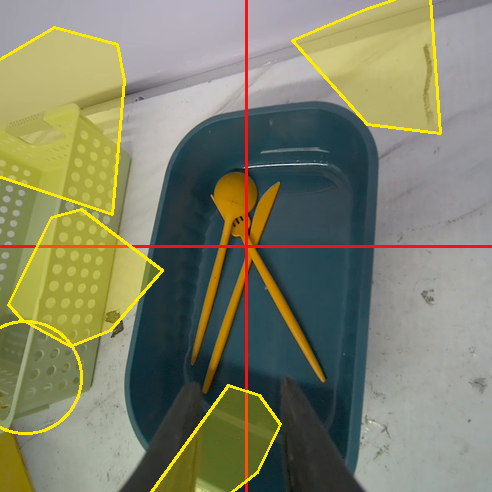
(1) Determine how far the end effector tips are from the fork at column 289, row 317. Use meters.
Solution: 0.137 meters in a straight line.
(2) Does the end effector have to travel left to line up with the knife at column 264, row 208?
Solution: No.
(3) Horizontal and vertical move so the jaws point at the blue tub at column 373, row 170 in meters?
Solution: Roughly 0.084 meters right and 0.047 meters up.
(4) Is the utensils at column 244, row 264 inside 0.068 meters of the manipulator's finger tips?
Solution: No.
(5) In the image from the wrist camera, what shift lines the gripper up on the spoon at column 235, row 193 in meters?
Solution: I'd say 0.002 meters right and 0.006 meters up.
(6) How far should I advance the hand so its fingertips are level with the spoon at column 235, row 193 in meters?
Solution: Still 0.185 meters.
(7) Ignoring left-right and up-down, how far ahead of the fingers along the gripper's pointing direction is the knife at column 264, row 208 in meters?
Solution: 0.179 meters.
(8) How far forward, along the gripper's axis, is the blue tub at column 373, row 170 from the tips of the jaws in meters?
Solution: Estimated 0.102 meters.
